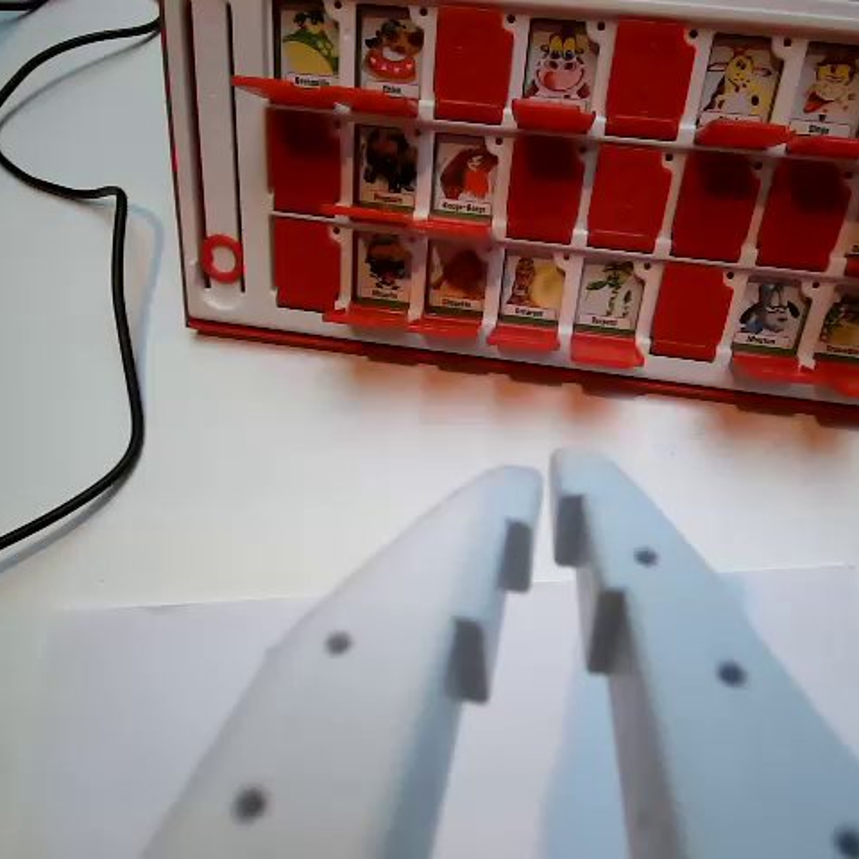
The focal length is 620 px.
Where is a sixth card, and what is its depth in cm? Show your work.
Pixel: (739, 81)
Endpoints: (707, 77), (777, 87)
Size in pixels = √((777 - 707)² + (87 - 77)²) = 71 px
Physical size ≈ 2.5 cm
Distance from the camera = focal length × physical size / size in pixels = 620 × 2.5 / 71 = 21.8 cm
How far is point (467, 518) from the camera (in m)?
0.091
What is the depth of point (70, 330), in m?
0.281
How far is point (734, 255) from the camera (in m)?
0.233
